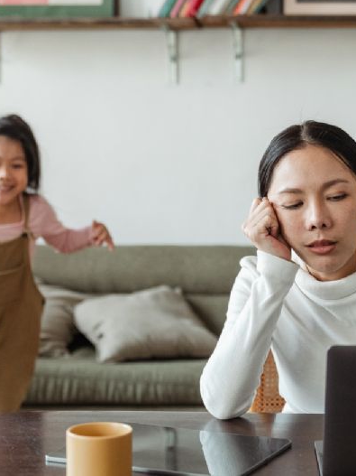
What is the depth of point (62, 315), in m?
3.21
